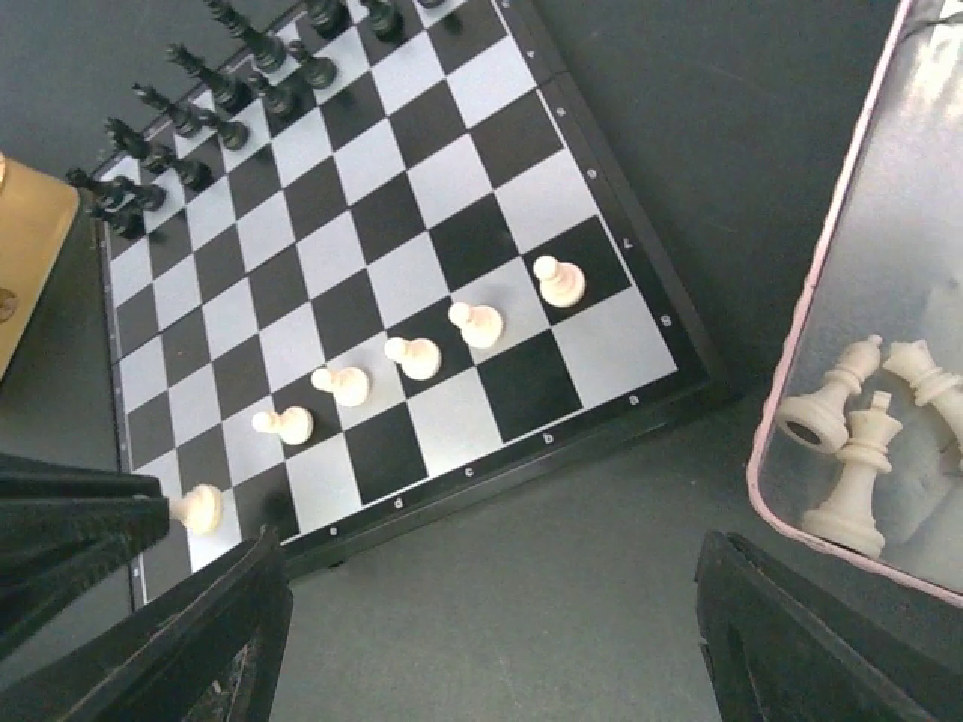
(1) Where in the image can you see the pink tray? (Use "unknown" if it's out of view.)
Solution: (783, 453)
